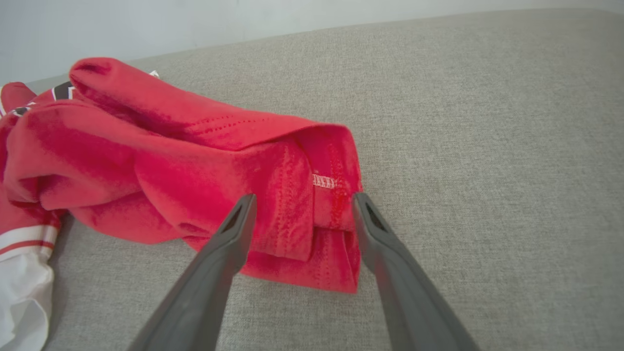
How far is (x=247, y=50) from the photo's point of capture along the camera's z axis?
10.90 inches

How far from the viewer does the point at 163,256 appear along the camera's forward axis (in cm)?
15.5

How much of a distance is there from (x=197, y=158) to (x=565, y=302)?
0.197m

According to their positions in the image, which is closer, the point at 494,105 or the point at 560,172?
the point at 560,172

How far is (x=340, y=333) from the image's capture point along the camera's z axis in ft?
0.393

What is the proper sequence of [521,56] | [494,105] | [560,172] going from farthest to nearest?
1. [521,56]
2. [494,105]
3. [560,172]

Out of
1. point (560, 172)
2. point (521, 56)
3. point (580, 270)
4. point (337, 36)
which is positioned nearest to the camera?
point (580, 270)

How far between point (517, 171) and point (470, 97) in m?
0.071

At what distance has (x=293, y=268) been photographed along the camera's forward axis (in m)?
0.134

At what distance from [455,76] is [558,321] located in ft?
0.598

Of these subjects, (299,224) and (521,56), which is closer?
(299,224)

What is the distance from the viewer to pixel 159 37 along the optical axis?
0.439m

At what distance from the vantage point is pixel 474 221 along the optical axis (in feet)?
0.437

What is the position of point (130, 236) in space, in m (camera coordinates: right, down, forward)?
(-0.121, 0.028, 0.155)

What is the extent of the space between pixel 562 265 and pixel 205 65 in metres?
0.347

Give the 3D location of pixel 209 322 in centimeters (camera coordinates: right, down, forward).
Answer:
(-2.8, 3.5, 6.4)

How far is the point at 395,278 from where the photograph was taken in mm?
70

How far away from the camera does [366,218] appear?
93 mm

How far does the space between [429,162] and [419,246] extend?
59 mm

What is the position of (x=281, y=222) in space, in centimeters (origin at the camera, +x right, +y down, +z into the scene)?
(-1.7, 1.5, 12.8)

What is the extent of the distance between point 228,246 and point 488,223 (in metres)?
0.136

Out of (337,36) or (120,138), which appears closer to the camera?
(120,138)

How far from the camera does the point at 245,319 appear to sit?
0.130 m
